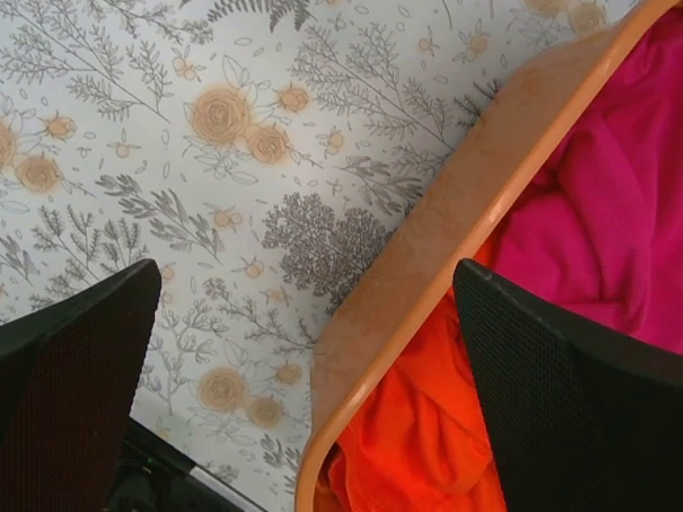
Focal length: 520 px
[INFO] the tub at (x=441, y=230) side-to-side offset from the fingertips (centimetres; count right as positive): 7
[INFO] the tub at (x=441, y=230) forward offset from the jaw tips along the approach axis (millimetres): 89
